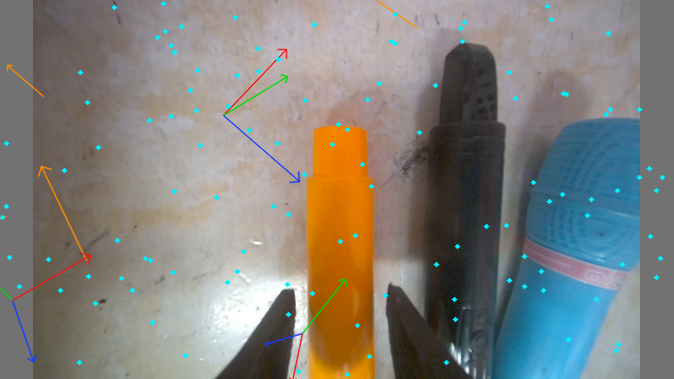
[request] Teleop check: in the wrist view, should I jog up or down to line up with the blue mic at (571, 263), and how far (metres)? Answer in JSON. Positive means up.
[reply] {"up_m": 0.015}
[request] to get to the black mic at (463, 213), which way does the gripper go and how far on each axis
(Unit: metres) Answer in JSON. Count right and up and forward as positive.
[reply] {"right_m": 0.055, "up_m": 0.036, "forward_m": 0.017}
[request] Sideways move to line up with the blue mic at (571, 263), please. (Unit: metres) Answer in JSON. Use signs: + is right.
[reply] {"right_m": 0.106}
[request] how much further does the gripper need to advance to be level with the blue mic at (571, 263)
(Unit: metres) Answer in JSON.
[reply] {"estimate_m": 0.010}
